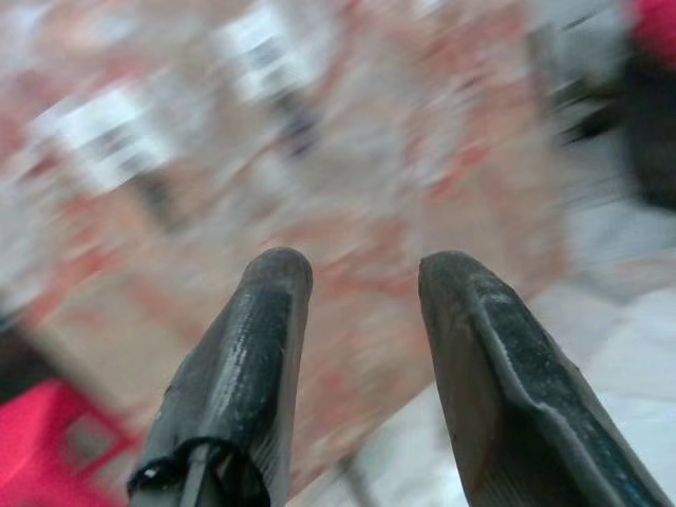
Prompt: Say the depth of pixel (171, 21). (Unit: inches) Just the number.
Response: 19.7

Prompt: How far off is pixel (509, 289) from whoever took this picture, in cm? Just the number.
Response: 7.7

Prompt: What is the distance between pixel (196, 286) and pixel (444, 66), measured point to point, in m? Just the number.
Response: 0.510

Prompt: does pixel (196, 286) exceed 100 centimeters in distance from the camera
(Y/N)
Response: N

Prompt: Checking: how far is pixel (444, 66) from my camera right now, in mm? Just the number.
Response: 682

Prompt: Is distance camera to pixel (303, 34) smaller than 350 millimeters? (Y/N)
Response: N

